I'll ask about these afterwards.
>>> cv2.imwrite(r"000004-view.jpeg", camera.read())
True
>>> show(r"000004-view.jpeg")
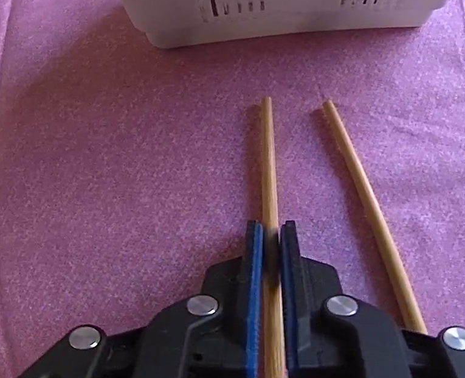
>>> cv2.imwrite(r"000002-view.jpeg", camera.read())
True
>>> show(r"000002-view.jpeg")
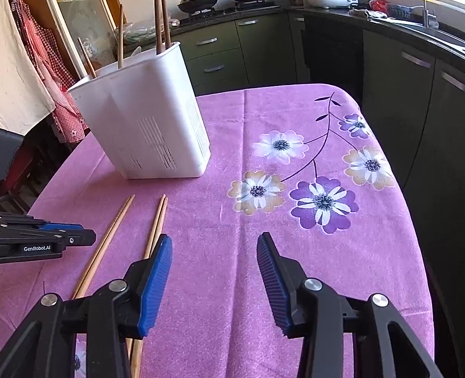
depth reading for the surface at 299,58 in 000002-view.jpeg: 1530 mm
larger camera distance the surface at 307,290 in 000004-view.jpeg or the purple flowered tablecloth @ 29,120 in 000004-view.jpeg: the purple flowered tablecloth @ 29,120 in 000004-view.jpeg
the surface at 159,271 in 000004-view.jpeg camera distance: 134 mm
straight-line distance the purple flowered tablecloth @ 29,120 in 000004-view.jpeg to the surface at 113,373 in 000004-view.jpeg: 127 mm
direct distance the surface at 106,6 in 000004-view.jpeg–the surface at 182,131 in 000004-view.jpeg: 83 mm
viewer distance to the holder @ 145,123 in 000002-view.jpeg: 237 mm
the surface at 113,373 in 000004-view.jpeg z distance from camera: 70 mm
